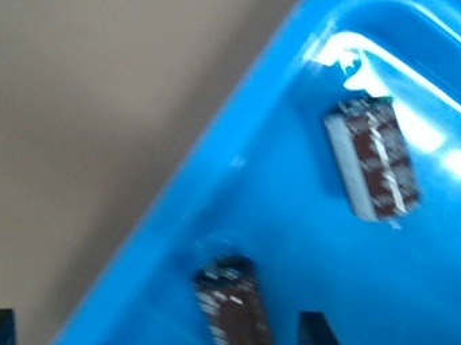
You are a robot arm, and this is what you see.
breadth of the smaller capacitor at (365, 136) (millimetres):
27
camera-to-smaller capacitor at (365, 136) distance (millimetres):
203
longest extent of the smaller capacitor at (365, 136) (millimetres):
50
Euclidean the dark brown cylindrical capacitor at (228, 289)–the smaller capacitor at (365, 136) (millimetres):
84
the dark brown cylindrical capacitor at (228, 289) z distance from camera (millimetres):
219
